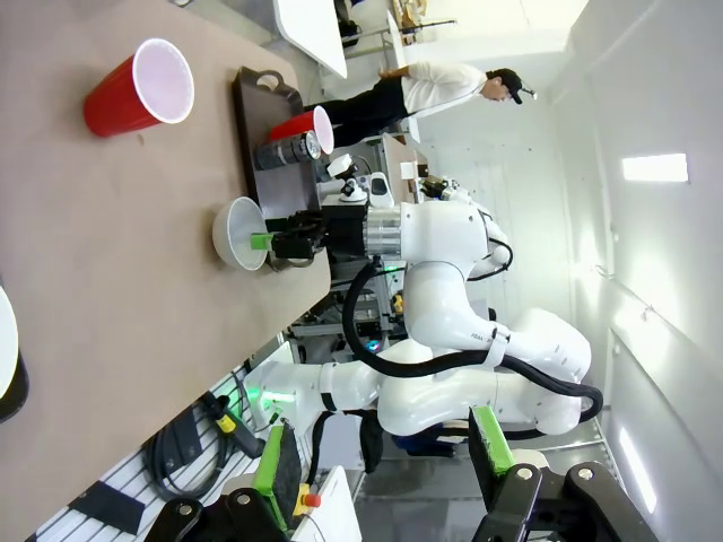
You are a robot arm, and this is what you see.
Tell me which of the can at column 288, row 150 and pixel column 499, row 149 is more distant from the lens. Pixel column 499, row 149
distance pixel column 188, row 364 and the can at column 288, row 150 About 1.4 ft
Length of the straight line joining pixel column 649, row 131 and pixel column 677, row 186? About 1.7 ft
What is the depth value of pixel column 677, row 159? About 6.4 ft
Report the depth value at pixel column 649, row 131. About 7.4 ft
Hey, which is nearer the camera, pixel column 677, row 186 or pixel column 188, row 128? Pixel column 188, row 128
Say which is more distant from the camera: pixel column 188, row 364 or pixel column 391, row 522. Pixel column 391, row 522
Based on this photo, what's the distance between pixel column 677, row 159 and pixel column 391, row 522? About 9.9 ft
